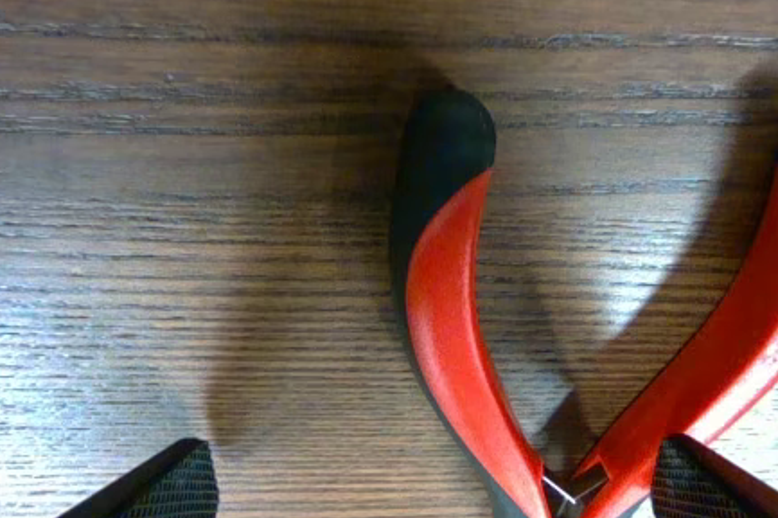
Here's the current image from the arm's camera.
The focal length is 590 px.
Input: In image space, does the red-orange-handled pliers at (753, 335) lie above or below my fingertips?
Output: above
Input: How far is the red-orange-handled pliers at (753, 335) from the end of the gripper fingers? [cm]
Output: 5.5
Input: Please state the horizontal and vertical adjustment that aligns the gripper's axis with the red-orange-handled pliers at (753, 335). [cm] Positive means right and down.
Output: [5.0, -2.2]
